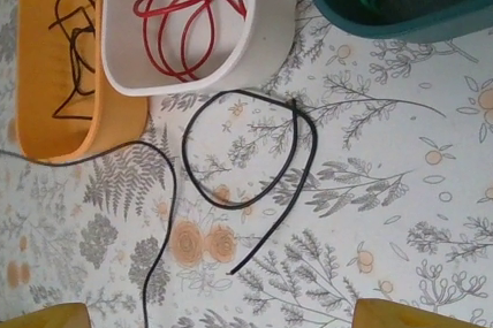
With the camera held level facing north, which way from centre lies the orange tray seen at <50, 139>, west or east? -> West.
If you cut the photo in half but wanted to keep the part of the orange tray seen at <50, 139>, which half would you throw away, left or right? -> Right.
